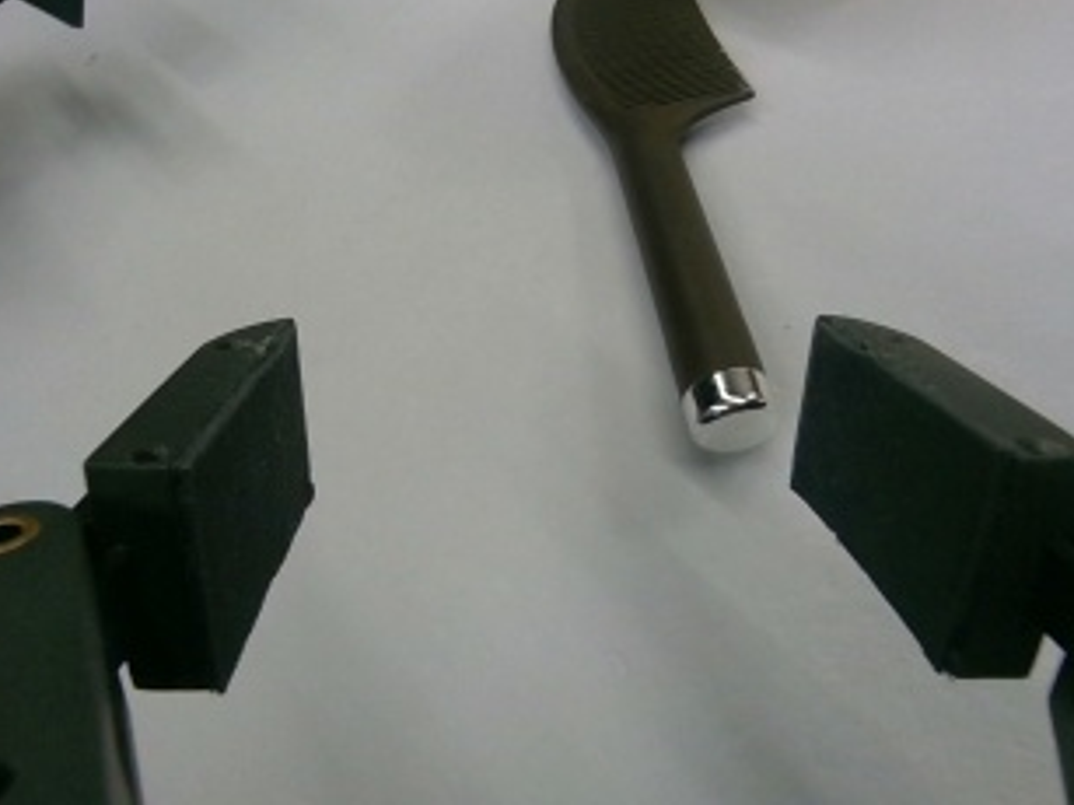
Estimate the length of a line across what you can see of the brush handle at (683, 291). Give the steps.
True span: about 1.7 cm
Opposite edges: (657, 299), (727, 280)
Span in the image = sqrt((727 - 657)^2 + (299 - 280)^2) = 73 px
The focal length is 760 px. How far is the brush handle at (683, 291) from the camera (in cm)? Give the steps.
Depth = focal length * true span / span in the image = 760 * 1.7 / 73 = 17.7 cm
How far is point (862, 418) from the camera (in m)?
0.092
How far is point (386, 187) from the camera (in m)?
0.260
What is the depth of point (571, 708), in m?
0.150
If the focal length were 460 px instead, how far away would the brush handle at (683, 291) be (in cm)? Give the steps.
Depth = focal length * true span / span in the image = 460 * 1.7 / 73 = 10.7 cm
